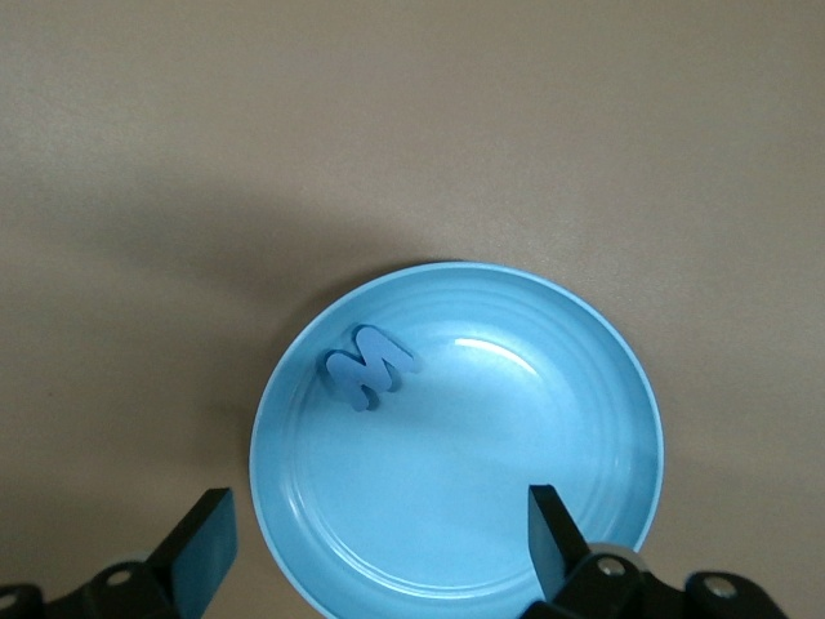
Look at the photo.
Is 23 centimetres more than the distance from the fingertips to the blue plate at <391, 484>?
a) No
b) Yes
b)
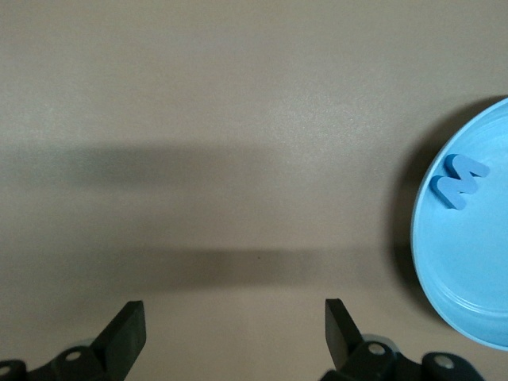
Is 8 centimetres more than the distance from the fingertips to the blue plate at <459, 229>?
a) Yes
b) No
b)
